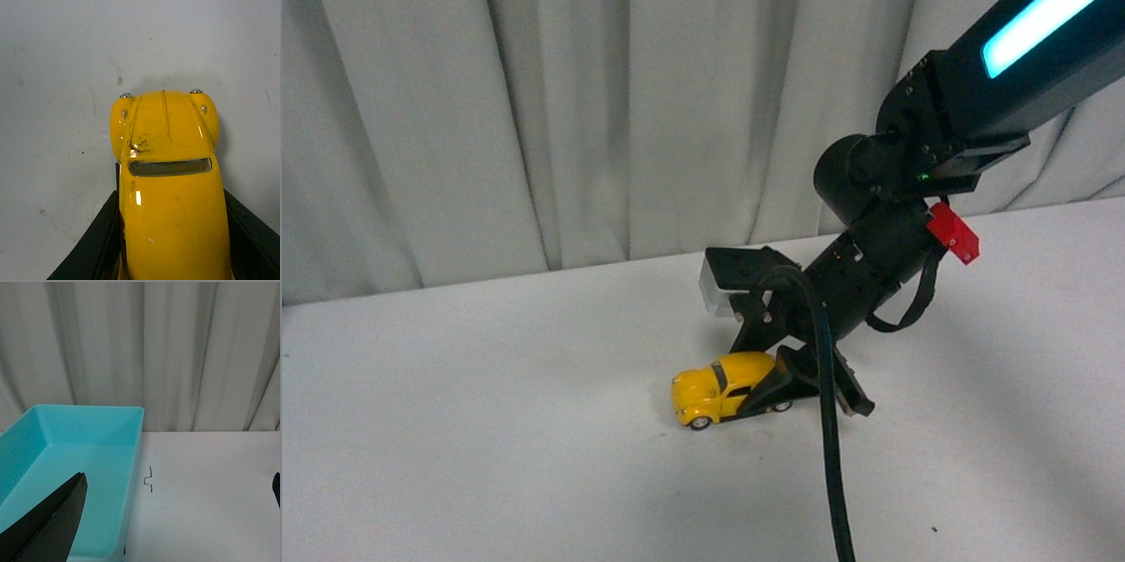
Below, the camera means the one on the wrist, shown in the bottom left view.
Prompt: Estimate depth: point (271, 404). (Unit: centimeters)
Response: roughly 53.4 cm

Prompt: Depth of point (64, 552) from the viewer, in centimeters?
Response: roughly 8.4 cm

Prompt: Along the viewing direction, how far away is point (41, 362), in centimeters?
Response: roughly 50.1 cm

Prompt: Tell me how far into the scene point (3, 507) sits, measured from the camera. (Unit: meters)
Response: roughly 0.411 m

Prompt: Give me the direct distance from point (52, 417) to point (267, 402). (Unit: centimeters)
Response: roughly 49.3 cm

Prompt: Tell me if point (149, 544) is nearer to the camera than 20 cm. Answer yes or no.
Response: no

